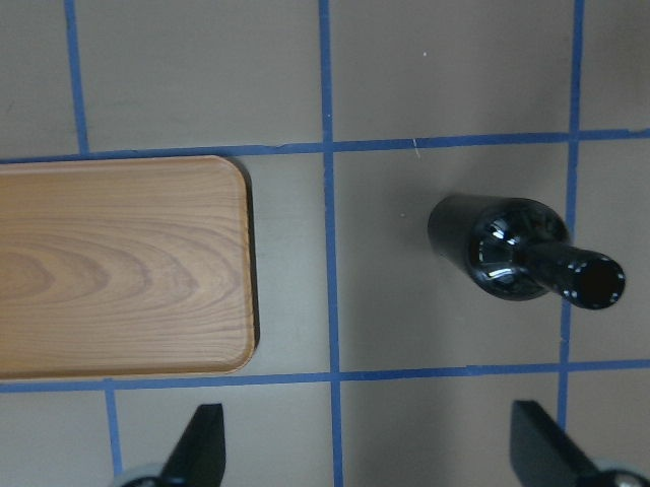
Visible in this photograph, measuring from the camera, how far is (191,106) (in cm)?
46.2

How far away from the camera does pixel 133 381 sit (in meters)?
0.50

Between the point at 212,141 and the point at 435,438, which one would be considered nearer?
the point at 212,141

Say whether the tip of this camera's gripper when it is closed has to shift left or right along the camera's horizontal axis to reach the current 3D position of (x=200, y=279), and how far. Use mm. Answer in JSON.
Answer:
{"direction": "left", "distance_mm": 145}

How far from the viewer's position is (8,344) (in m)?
0.50

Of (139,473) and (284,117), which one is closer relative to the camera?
(284,117)

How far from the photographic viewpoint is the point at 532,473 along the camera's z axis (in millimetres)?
131

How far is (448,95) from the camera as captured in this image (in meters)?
0.46

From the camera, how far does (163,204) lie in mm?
474

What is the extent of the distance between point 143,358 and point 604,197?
504mm

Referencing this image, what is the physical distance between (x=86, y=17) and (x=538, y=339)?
1.826 ft

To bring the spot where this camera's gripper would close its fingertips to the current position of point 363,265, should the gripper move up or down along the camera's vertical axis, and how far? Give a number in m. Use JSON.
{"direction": "up", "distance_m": 0.035}

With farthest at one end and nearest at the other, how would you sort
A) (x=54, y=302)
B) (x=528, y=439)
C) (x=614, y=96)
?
(x=54, y=302), (x=614, y=96), (x=528, y=439)

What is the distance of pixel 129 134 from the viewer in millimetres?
466

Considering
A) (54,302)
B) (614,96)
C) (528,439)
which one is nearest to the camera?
(528,439)

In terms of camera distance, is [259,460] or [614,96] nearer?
[614,96]

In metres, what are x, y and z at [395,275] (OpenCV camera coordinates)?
(0.068, 0.034, 0.485)

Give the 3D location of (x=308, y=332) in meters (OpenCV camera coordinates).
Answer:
(-0.022, 0.095, 0.494)

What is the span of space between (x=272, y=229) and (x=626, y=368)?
40.3 cm

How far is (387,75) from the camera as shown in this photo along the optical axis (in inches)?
17.97

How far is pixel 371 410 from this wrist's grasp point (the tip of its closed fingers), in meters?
0.37

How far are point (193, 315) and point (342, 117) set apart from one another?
0.25 metres

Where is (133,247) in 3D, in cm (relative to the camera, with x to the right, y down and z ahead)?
(-20.0, 0.5, 48.1)

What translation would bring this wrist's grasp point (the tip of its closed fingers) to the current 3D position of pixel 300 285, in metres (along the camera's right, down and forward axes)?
(-0.042, -0.014, 0.327)

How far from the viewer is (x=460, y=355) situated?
0.50m

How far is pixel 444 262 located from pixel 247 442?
0.29m

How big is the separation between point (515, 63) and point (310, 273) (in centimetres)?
28.8
